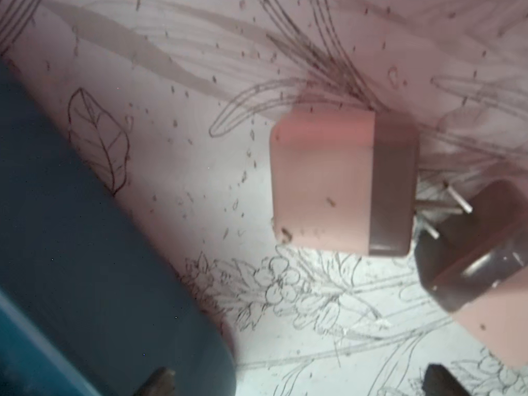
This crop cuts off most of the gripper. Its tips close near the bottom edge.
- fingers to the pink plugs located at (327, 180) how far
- 0.055 meters
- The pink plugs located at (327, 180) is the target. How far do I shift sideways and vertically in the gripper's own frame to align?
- right: 0.007 meters; up: 0.043 meters
